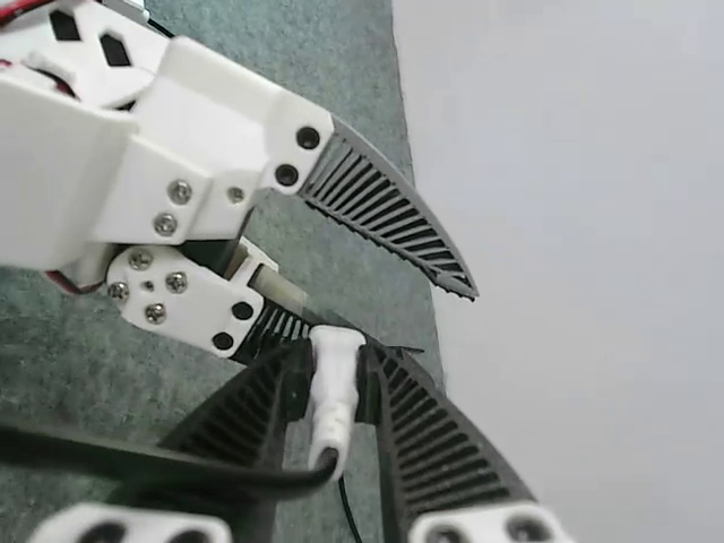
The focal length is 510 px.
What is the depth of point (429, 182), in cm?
62.6
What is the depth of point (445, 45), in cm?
63.0
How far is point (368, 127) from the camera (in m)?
0.567
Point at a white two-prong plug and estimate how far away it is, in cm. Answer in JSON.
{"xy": [330, 406], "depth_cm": 11.3}
